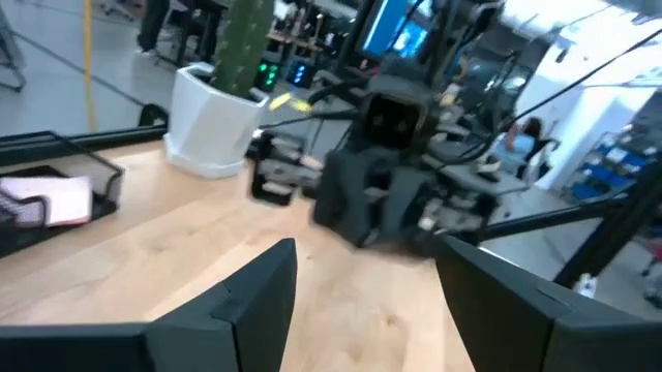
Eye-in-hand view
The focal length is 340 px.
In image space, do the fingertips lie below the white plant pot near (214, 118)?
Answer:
Yes.
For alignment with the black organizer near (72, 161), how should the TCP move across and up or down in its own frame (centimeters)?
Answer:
Move the gripper 31.1cm to the left and 4.5cm down.
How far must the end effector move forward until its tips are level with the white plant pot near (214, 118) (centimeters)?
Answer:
The white plant pot near (214, 118): 39.0cm.
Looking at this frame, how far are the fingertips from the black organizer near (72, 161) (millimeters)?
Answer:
It measures 416mm.
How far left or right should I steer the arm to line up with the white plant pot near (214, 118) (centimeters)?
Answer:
I'd say 18.3cm to the left.
